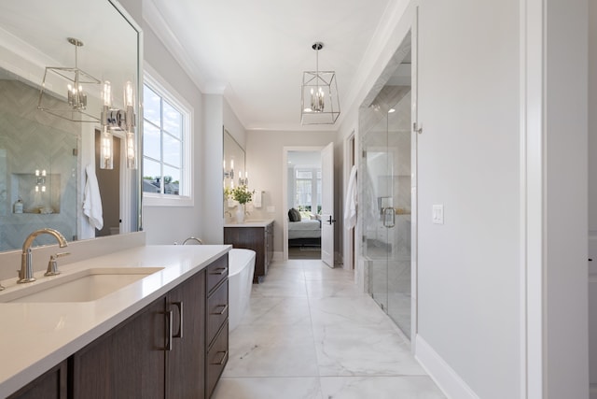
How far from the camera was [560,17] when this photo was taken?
3.32 ft

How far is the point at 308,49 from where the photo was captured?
303cm

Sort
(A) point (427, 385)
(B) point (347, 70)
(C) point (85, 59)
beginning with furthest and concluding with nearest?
(B) point (347, 70) → (A) point (427, 385) → (C) point (85, 59)

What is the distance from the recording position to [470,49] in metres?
1.45

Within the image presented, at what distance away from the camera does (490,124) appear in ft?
4.28

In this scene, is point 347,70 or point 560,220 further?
point 347,70

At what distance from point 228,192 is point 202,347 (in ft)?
10.6

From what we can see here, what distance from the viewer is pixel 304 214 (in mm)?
9438

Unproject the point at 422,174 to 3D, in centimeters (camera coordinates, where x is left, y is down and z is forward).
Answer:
(-85, -17, 201)

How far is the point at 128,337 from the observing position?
2.58 feet

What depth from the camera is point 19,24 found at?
1103mm

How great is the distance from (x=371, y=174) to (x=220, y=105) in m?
2.22

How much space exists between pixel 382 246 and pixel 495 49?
2141 mm

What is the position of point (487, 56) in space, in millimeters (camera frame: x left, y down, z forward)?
(-859, -649, 1321)

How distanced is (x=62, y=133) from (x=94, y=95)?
0.31 metres

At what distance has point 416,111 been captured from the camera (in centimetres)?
209

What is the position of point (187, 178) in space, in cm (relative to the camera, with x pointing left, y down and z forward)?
(131, -24, 345)

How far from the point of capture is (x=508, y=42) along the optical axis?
3.89ft

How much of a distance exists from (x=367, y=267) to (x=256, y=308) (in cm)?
140

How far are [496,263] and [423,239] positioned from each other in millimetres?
717

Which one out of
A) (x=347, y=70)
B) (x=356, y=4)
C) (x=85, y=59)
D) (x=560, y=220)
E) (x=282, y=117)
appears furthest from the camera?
(x=282, y=117)

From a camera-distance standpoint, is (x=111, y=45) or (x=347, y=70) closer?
(x=111, y=45)

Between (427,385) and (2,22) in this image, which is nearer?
(2,22)
